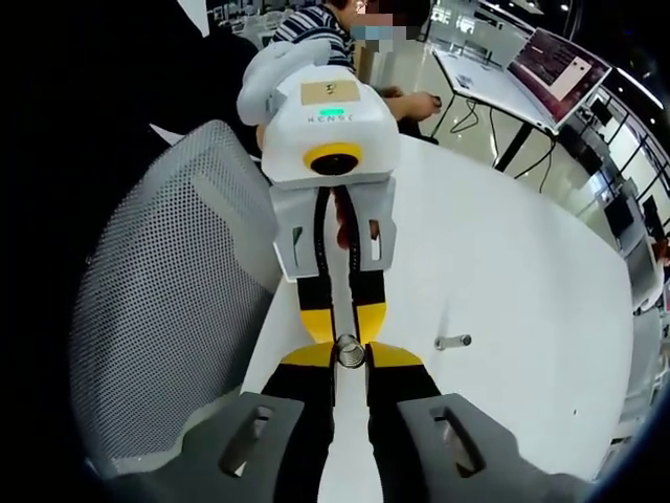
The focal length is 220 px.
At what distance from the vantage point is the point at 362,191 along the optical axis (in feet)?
0.468

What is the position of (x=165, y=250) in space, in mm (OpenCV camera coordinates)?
(-150, 2, 143)

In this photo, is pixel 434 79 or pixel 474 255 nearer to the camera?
pixel 474 255

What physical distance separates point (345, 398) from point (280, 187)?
210 millimetres

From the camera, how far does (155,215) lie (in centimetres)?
12.9

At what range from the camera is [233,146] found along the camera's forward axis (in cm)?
17.3

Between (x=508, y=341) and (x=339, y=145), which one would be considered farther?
(x=508, y=341)

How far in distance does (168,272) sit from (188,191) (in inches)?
2.87

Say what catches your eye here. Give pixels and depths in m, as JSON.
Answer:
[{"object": "spring", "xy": [351, 351], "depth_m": 0.116}]

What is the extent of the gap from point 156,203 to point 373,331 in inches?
7.67

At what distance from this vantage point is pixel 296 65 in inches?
3.25

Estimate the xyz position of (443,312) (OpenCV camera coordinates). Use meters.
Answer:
(0.121, 0.078, 0.242)

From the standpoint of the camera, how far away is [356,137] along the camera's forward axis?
0.289 ft

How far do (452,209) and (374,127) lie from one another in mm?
278

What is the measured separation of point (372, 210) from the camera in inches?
5.68

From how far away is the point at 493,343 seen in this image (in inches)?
8.75

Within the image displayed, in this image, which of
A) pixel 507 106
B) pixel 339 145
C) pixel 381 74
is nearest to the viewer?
pixel 339 145

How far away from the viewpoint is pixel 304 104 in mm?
81
